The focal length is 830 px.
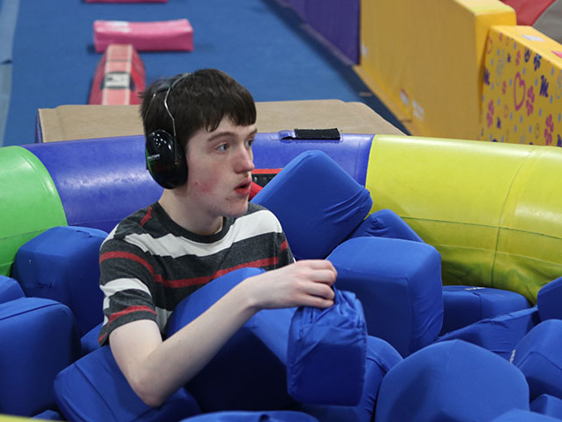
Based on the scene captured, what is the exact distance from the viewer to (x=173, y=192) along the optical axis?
1.42m

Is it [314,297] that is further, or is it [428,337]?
[428,337]

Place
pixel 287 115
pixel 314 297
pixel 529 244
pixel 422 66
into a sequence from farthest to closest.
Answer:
pixel 422 66 > pixel 287 115 > pixel 529 244 > pixel 314 297

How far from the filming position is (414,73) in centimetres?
422

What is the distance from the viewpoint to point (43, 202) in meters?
2.01

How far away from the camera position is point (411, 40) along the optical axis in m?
4.19

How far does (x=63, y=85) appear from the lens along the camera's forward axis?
486cm

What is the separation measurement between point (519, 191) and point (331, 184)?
47 centimetres

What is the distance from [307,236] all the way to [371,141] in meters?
0.45

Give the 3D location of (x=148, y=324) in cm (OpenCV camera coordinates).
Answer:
(-20, 17, 127)

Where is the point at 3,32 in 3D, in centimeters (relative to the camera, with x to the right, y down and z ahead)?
(-198, -128, 591)

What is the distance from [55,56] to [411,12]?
2.46 meters

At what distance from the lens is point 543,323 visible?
1579mm

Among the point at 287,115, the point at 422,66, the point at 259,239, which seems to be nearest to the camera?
the point at 259,239

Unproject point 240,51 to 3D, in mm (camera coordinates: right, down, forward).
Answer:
(-275, -1078, 5630)

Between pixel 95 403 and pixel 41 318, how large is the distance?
29 cm

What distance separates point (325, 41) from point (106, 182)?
403cm

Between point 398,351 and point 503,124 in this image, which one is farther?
point 503,124

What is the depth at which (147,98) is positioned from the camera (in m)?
1.43

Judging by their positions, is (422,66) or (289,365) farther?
(422,66)

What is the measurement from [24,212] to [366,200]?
2.69 feet

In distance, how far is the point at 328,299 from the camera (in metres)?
1.19

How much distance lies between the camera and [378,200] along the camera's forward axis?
7.18 feet
